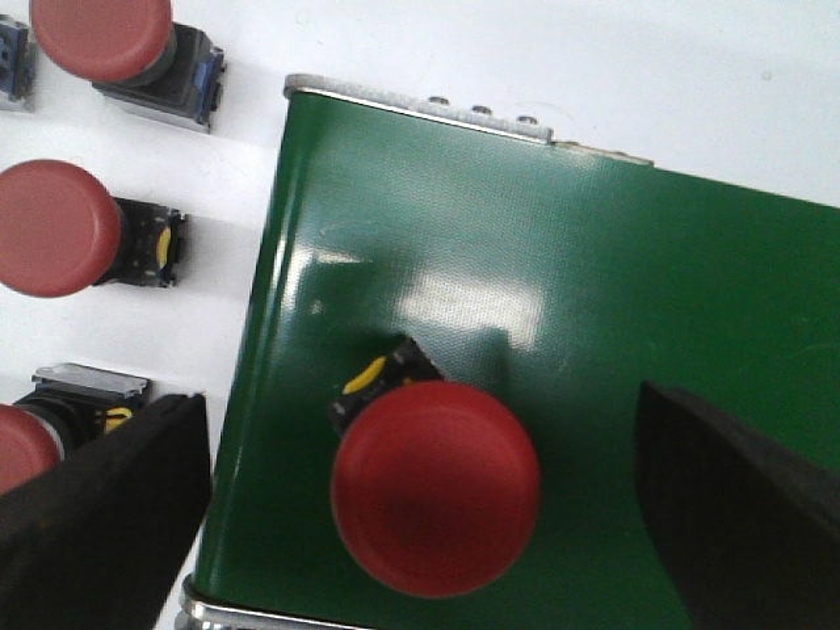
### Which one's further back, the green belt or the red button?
The green belt.

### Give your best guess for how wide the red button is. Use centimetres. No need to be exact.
Roughly 4 cm.

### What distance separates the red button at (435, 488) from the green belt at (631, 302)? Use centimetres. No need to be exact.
Roughly 10 cm.

